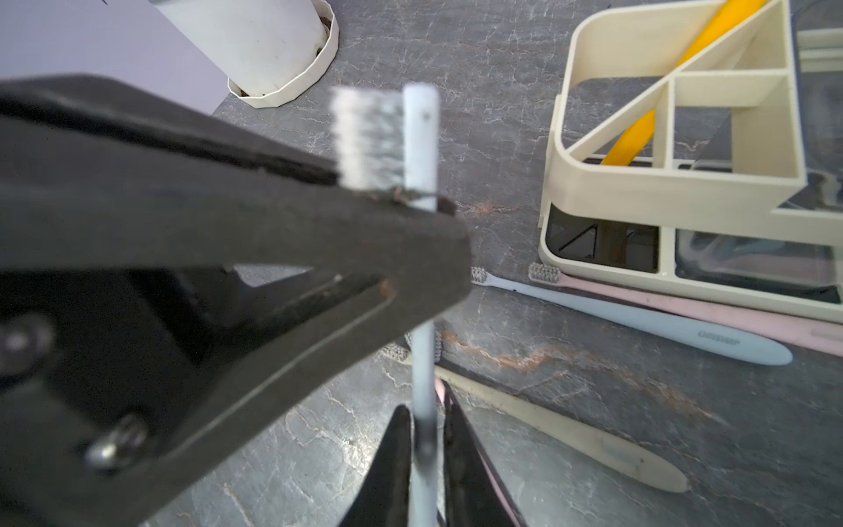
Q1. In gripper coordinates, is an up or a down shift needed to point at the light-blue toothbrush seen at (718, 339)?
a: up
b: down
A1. b: down

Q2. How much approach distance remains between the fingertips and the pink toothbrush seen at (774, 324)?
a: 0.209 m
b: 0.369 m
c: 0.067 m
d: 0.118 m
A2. c: 0.067 m

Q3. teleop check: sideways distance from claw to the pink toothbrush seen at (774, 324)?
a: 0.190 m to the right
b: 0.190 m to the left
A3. a: 0.190 m to the right

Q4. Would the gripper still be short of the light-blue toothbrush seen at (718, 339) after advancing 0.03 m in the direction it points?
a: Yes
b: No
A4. a: Yes

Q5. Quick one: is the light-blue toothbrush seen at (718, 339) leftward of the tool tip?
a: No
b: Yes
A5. a: No

